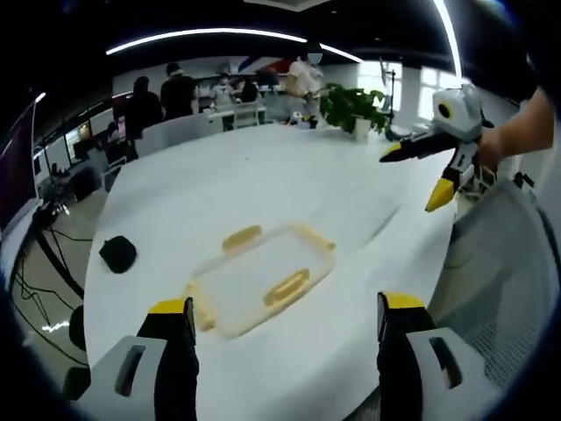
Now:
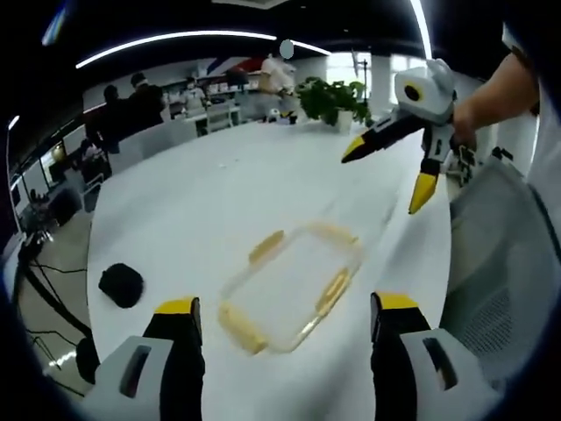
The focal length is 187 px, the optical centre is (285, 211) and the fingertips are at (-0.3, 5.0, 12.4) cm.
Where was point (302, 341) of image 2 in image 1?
[249, 330]
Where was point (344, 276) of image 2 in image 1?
[301, 279]
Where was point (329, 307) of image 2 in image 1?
[282, 305]
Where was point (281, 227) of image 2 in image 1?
[263, 223]
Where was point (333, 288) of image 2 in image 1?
[285, 288]
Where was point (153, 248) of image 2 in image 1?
[154, 228]
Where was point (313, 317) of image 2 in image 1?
[266, 310]
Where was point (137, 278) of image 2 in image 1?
[131, 250]
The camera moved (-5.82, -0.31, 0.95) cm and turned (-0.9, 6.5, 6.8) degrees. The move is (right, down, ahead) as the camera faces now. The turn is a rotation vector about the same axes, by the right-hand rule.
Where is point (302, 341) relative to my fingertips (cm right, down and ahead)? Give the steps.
Same point in image 1: (249, 330)
Lens distortion: too large to triangulate
Estimated depth ≈ 15.4 cm
Right of the camera ≈ 1.7 cm
Down from the camera ≈ 13.1 cm
Offset = (right, down, depth) - fingertips = (1.7, 13.1, 15.4) - (-0.3, 5.0, 12.4) = (2.0, 8.1, 3.0) cm
Is that point where the fingertips would close? no
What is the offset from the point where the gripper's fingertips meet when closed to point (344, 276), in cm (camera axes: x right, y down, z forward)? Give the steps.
Same point in image 1: (301, 279)
Lens distortion: small
Corrected for the turn = (301, 279) rotated by (0.9, -6.5, -6.8) degrees = (287, 274)
Shift in x = 287 - 344 = -57 px
Pixels from centre = 287 - 285 = 2 px
Depth = (focal length × move right - pixels from centre × move ahead) / shift = (187 × (-5.82) - 2 × 0.95) / (-57) = (-1088.34 - 1.9) / (-57) = -1090.24 / (-57) = 19.1 cm
Right of the camera ≈ 6.5 cm
Down from the camera ≈ 7.2 cm
Offset = (right, down, depth) - fingertips = (6.5, 7.2, 19.1) - (-0.3, 5.0, 12.4) = (6.8, 2.2, 6.7) cm
Is that point where the fingertips would close? no
